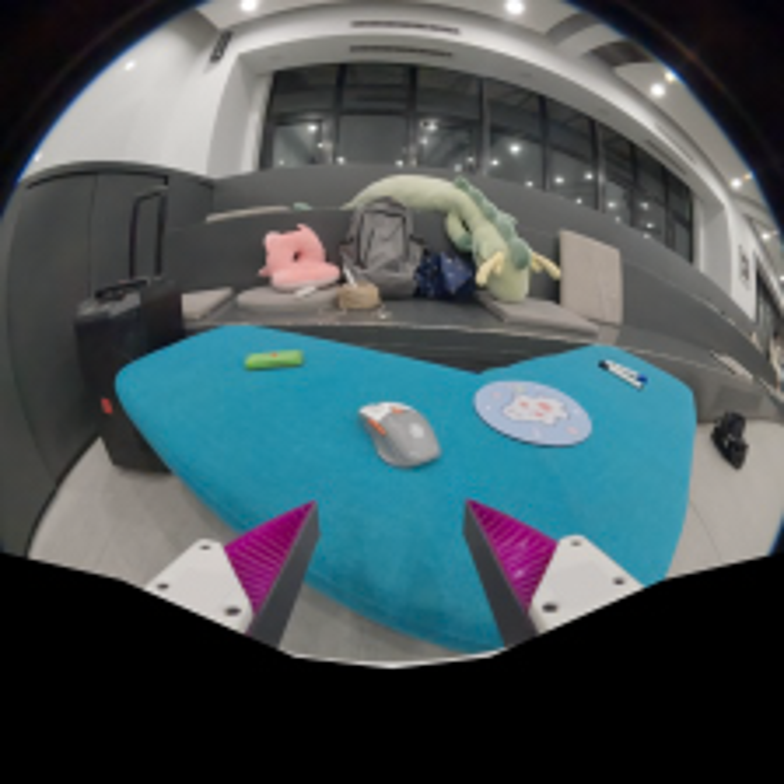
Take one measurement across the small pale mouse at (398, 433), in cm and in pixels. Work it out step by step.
Physical size ≈ 6.5 cm
Opposite edges: (374, 446), (424, 421)
Size in the image = √((424 − 374)² + (446 − 421)²) = 56 px
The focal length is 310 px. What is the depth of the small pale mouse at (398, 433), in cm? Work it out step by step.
Depth = focal length × physical size ÷ size in the image = 310 × 6.5 ÷ 56 = 36.0 cm
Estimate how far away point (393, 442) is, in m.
0.335
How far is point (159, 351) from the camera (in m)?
0.608
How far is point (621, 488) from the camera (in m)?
0.285
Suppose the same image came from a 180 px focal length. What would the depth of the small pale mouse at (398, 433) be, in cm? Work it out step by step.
Depth = focal length × physical size ÷ size in the image = 180 × 6.5 ÷ 56 = 20.9 cm
